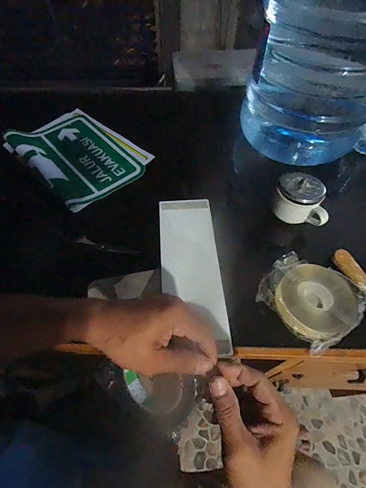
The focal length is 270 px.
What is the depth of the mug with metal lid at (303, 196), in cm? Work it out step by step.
Endpoints: (271, 211), (327, 211)
Physical size ≈ 10.1 cm
Size in the image = 327 - 271 = 56 px
Depth = focal length * physical size / size in the image = 270 * 10.1 / 56 = 48.7 cm
